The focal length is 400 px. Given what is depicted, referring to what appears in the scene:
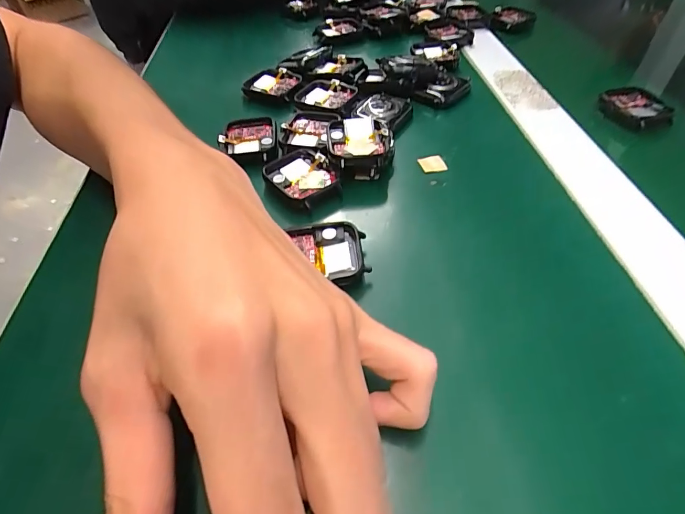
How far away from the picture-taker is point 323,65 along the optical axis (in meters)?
0.34

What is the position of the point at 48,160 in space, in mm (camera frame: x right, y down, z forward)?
(-1166, -384, 1583)

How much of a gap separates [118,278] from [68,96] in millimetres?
163

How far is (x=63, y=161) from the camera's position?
1534mm

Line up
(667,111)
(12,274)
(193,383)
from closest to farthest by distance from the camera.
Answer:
(193,383)
(667,111)
(12,274)

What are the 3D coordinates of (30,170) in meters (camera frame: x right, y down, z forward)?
(-1.223, -0.340, 1.564)

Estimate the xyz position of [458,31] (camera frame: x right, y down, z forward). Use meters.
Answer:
(0.110, -0.215, 0.380)

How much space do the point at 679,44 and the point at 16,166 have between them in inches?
81.27

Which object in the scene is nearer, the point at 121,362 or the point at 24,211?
the point at 121,362

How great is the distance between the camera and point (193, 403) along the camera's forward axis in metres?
0.09

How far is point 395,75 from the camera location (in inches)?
12.02

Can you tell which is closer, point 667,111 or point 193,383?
point 193,383

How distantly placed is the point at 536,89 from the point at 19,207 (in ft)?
5.72

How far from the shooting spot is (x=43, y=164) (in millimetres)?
1555

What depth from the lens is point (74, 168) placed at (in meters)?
1.50

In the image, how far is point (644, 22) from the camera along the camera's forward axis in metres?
1.13

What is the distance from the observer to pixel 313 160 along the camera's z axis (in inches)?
9.90

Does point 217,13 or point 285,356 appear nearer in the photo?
point 285,356

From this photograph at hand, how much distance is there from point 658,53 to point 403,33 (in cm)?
56.0

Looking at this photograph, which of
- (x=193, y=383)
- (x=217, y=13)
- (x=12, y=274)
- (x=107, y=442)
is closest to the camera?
(x=193, y=383)

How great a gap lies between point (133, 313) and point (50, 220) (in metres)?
1.59

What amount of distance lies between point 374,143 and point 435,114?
8.7 centimetres

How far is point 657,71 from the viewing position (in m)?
0.69
